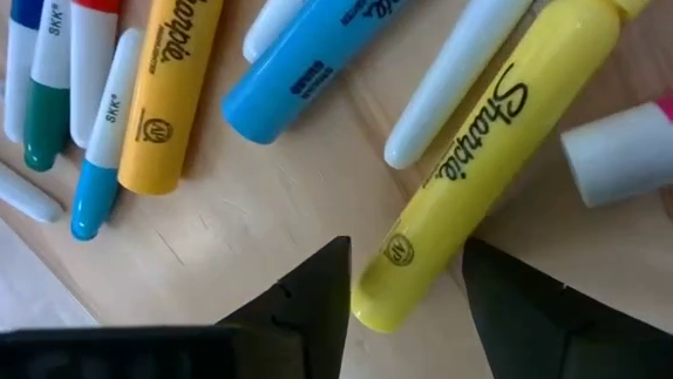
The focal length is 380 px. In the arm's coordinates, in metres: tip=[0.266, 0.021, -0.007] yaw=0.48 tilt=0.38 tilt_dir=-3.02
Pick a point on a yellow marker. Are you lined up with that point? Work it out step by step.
Yellow marker: at (564, 48)
Going straight down, the gripper lands at: (411, 252)
Gap right in the picture ≈ 0.033 m
Gap up in the picture ≈ 0.051 m
Picture right, in the arm's axes = (cos(yaw), sin(yaw)) = (cos(0.48), sin(0.48)) = (0.887, 0.462)
Picture up, in the arm's axes = (-sin(yaw), cos(yaw)) = (-0.462, 0.887)
Move = gap right * picture right + gap up * picture up = 0.033 * (0.887, 0.462) + 0.051 * (-0.462, 0.887) = (0.006, 0.060) m
Goal = tip + move = (0.266, 0.021) + (0.006, 0.060) = (0.272, 0.081) m
Length of the move = sqrt(0.006^2 + 0.060^2) = 0.060 m
Lined up (within 0.02 m)? 0.060 >= 0.02, so no
